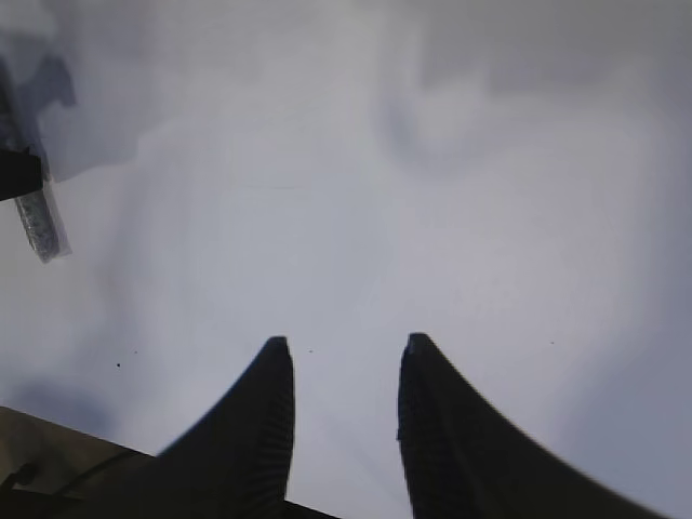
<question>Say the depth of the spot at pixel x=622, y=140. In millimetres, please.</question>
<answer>233 millimetres</answer>
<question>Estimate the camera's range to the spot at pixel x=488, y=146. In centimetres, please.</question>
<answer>25.1 centimetres</answer>
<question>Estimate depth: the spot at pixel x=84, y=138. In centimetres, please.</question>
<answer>32.8 centimetres</answer>
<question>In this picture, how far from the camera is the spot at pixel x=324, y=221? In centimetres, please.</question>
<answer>29.0 centimetres</answer>
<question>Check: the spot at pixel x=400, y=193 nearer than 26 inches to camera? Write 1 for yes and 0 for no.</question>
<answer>1</answer>
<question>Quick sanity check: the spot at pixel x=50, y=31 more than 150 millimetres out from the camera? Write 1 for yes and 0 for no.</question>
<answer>1</answer>
